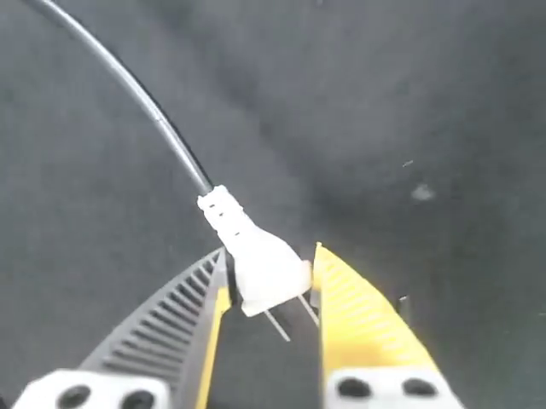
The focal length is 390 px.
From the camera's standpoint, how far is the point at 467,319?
21.1cm

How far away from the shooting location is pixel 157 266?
199 millimetres

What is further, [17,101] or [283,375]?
[283,375]

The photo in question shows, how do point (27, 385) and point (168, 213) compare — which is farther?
point (27, 385)

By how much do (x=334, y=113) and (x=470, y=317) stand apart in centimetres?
13.9

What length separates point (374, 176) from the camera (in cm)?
17.0

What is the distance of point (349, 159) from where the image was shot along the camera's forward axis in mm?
166

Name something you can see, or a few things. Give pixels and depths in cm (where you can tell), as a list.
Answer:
- smooth black cable [129, 85]
- plug [257, 265]: 11.7 cm

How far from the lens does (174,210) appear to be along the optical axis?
18.2cm

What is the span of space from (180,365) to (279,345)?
15.4 centimetres

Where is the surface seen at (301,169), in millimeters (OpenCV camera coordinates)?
(16, -13, 169)

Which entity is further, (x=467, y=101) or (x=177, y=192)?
(x=177, y=192)

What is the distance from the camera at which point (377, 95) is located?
0.152 metres

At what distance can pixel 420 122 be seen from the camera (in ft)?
0.515

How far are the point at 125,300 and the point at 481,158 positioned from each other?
0.189 m

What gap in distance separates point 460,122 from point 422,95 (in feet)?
0.066

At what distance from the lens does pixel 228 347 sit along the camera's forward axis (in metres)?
0.226

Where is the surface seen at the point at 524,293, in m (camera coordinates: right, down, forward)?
(0.134, 0.049, 0.200)
